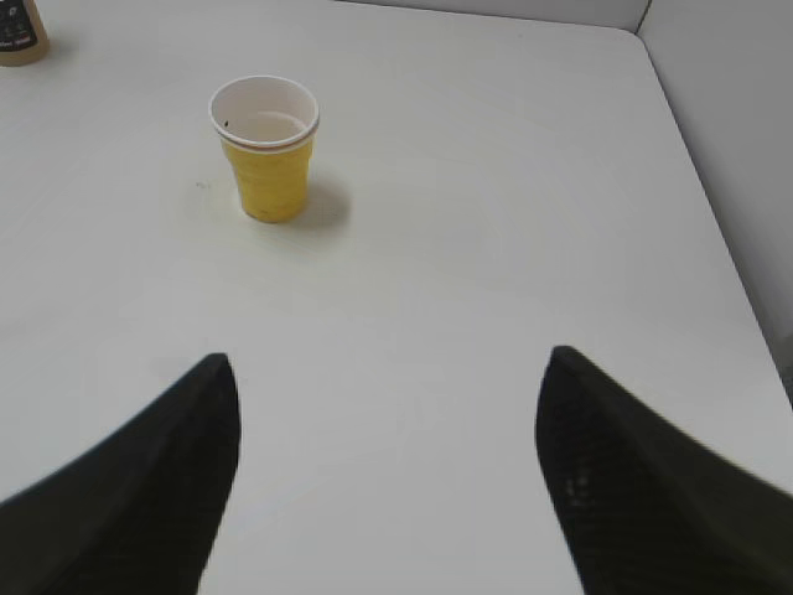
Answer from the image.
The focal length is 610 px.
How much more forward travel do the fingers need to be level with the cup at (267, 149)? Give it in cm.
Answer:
Around 27.7 centimetres forward.
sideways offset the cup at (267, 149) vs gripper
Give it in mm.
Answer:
73 millimetres to the left to line up with the cup at (267, 149).
